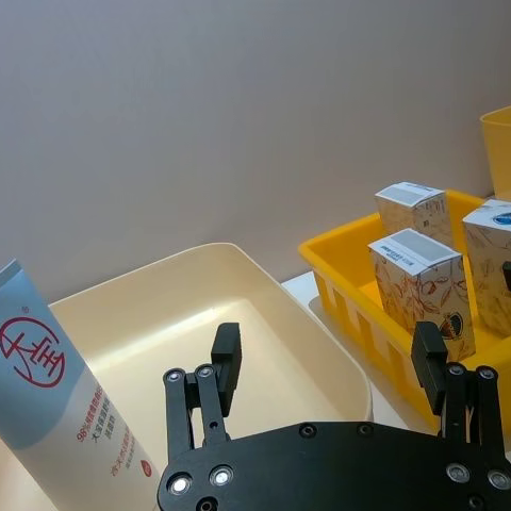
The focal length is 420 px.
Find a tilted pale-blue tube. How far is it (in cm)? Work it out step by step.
Pixel: (37, 384)
Opposite edges: (1, 439), (94, 377)
Span in the image = sqrt((94 - 1)^2 + (439 - 377)^2) = 112 px
True span: about 5.3 cm
Distance from the camera = focal length * true span / span in the image = 420 * 5.3 / 112 = 19.9 cm
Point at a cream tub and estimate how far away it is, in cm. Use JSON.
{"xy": [187, 267], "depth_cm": 45.7}
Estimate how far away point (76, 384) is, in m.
0.215
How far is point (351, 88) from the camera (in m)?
0.473
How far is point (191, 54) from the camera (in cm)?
40.4
